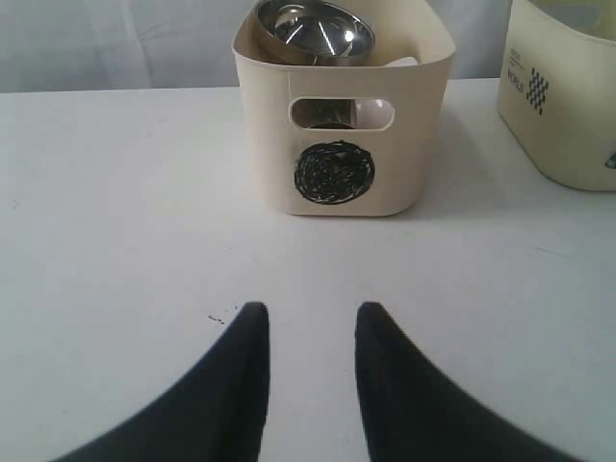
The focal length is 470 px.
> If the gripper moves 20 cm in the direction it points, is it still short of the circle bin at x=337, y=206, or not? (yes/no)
Yes
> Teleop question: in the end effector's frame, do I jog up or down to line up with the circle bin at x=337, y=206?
Down
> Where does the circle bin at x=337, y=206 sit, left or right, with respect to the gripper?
Right!
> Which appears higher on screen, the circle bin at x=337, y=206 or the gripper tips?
The circle bin at x=337, y=206
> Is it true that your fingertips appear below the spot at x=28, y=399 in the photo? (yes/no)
No
